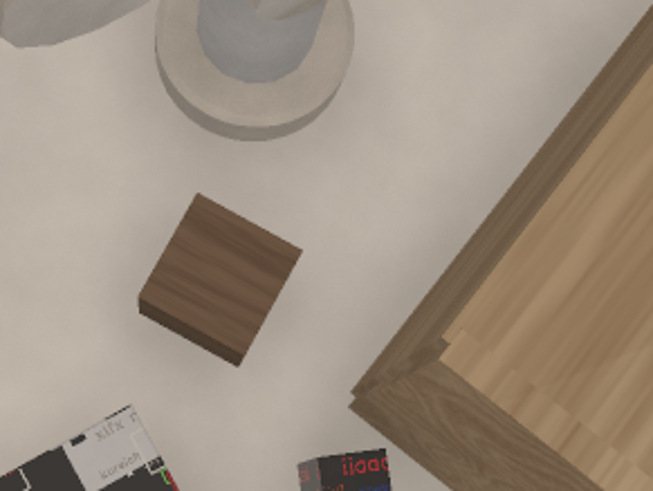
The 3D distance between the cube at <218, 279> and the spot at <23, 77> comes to 150 millimeters.
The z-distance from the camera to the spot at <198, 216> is 628 millimeters.
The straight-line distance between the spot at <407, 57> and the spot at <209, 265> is 160 millimeters.
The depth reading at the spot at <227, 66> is 646 millimeters.
